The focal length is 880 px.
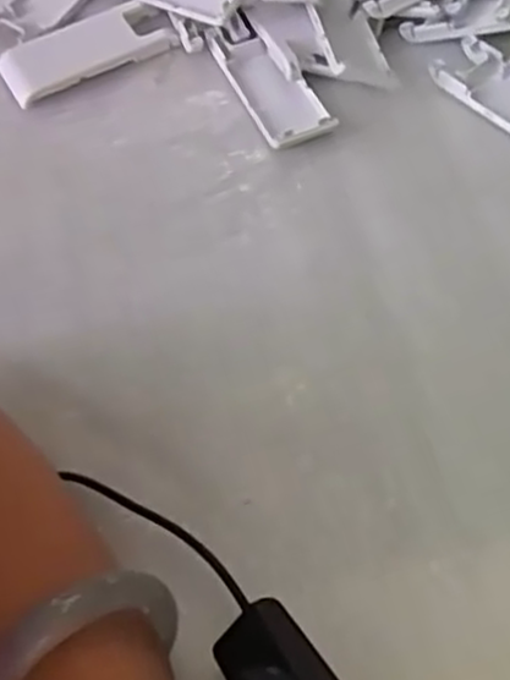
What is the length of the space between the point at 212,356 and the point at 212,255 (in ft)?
0.192

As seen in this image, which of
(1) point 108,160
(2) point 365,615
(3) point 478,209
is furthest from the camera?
(1) point 108,160

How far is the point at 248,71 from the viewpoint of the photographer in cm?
50.3

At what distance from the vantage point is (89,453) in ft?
1.280

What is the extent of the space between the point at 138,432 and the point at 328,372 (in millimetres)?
88

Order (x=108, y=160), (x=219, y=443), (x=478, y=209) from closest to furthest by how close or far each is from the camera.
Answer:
(x=219, y=443) < (x=478, y=209) < (x=108, y=160)

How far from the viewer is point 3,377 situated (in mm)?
410

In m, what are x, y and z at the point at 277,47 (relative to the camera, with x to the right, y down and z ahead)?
(0.013, -0.171, 0.498)

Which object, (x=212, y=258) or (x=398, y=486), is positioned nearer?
(x=398, y=486)

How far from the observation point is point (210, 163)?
475mm

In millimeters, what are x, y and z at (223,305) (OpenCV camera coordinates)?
(-15, -17, 422)

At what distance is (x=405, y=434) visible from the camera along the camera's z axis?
384 mm

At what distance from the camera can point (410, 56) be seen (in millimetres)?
508

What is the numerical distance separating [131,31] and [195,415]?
0.819ft

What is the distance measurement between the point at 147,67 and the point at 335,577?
1.018ft

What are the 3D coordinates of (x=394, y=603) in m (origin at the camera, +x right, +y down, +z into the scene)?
(0.054, 0.101, 0.355)

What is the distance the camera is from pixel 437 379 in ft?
1.282

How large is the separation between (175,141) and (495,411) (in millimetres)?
228

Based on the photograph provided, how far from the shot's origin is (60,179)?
0.472 metres

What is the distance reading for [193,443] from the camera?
0.392 metres

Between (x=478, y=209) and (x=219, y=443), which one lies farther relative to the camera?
(x=478, y=209)

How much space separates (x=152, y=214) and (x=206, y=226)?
29 millimetres

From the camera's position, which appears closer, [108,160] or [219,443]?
[219,443]
